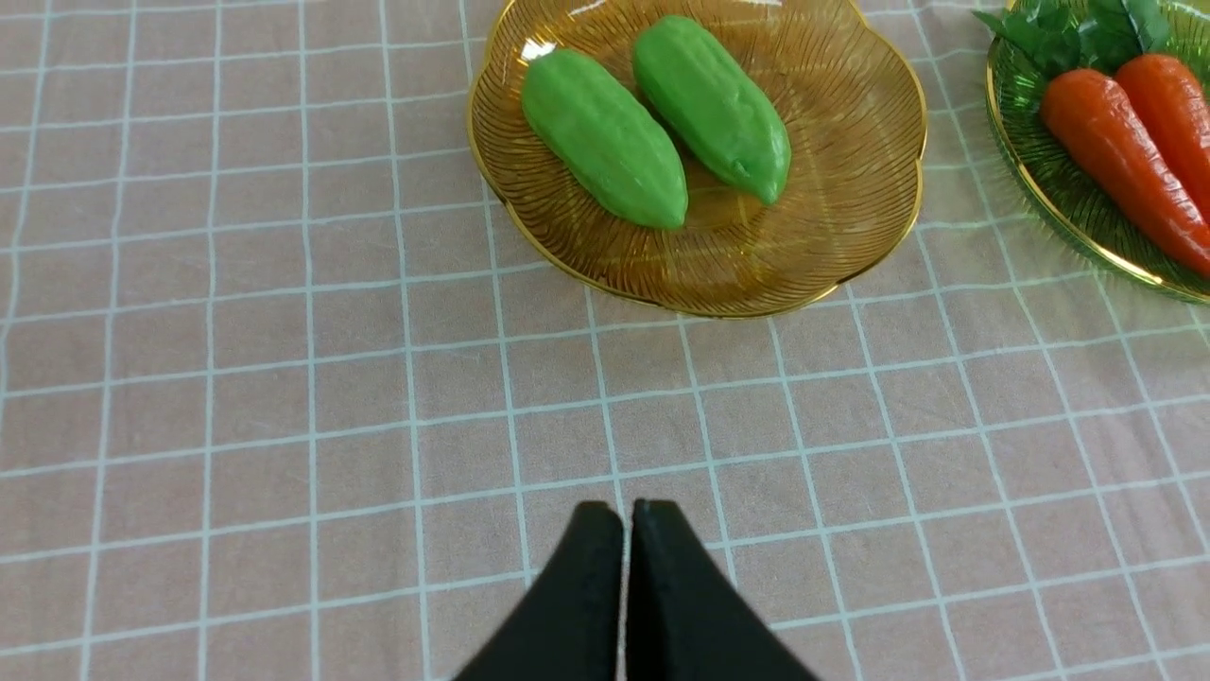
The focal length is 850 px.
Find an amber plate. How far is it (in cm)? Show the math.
Location: (753, 261)
Edges: (476, 158), (921, 158)
Span in the image = 921 − 476 = 445 px
Real span ≈ 23.8 cm
Depth = focal length × real span / span in the image = 850 × 23.8 / 445 = 45.5 cm
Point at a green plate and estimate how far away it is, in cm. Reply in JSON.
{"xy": [1069, 200], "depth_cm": 50.0}
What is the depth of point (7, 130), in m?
0.464
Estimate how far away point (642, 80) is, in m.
0.476
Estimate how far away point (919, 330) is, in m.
0.458
